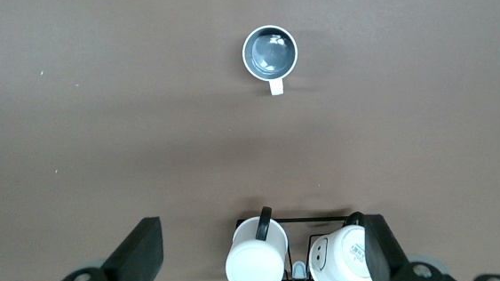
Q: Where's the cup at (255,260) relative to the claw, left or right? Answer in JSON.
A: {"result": "left"}
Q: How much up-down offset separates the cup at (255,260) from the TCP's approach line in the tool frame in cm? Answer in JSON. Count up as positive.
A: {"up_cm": -21.3}
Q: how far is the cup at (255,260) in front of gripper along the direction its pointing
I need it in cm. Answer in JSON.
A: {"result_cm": 30.8}
